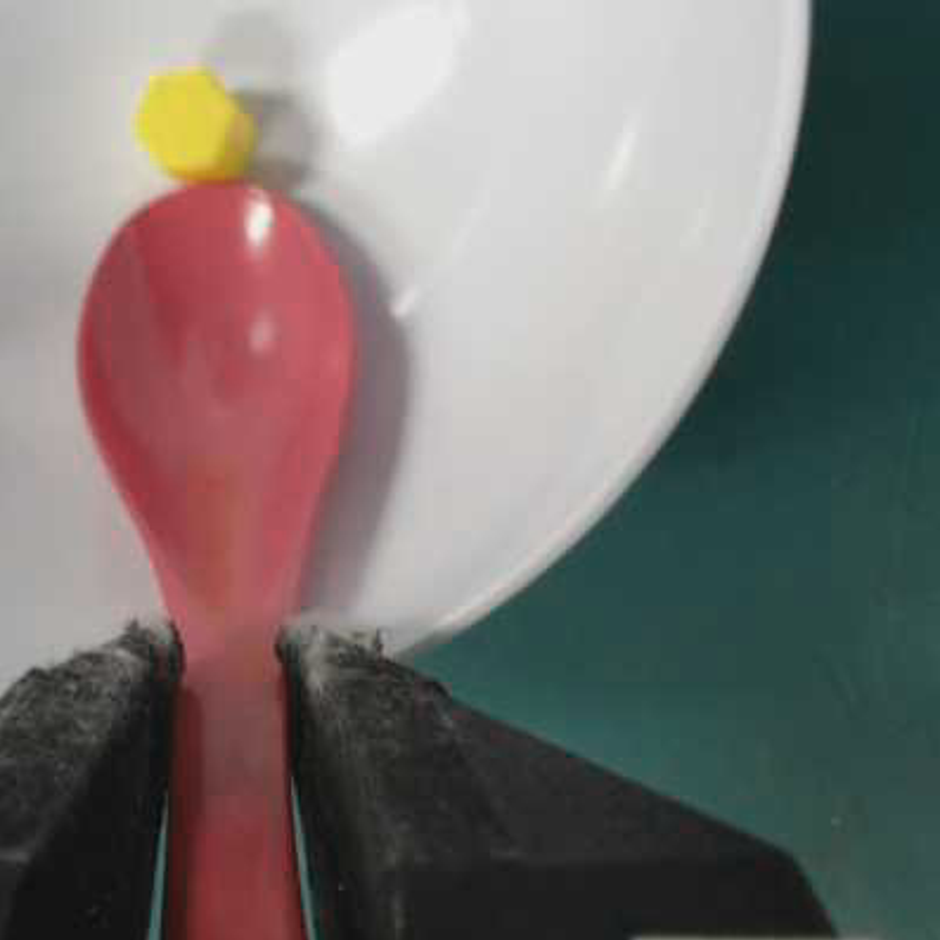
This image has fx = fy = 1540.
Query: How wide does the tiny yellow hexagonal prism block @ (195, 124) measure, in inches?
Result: 0.6 in.
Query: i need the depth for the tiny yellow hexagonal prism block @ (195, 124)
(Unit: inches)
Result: 7.9 in.
